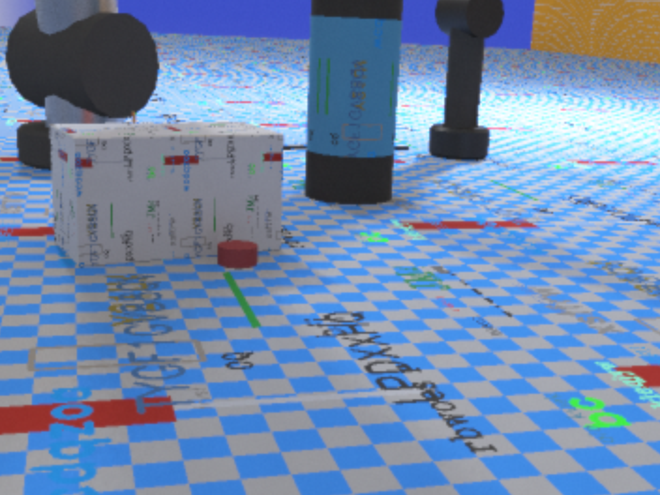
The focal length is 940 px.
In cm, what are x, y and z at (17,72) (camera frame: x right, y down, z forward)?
(-29.3, -16.4, 90.6)

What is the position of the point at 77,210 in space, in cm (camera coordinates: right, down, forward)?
(-14.8, -2.1, 56.1)

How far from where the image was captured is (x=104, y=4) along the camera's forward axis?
0.882 meters

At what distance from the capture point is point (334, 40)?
2.506 ft

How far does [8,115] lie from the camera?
128.2cm

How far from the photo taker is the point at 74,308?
0.492m

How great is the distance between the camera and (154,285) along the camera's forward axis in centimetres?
53.8

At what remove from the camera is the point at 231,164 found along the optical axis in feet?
1.966

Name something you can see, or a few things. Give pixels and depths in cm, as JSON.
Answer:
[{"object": "bottle", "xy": [355, 36], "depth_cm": 75.9}, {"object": "box", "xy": [164, 190], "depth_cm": 58.2}, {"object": "cap", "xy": [237, 254], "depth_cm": 57.8}]

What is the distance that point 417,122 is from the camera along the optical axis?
142.8cm

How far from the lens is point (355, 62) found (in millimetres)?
764

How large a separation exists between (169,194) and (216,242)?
45 millimetres
